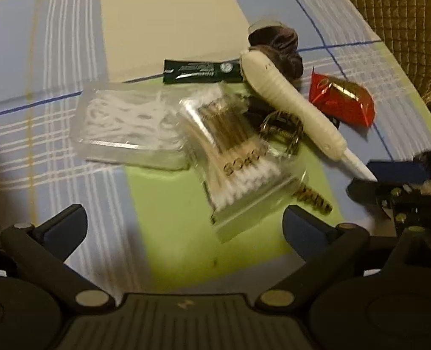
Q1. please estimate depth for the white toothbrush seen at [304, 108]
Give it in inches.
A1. Roughly 8.6 in.

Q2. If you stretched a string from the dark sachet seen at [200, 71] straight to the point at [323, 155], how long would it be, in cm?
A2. Somewhere around 12.5 cm.

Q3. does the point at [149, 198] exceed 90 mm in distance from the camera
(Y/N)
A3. Y

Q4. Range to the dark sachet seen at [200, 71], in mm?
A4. I'd say 255 mm.

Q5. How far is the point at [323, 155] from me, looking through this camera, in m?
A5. 0.249 m from the camera.

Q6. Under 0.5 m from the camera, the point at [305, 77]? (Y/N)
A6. Y

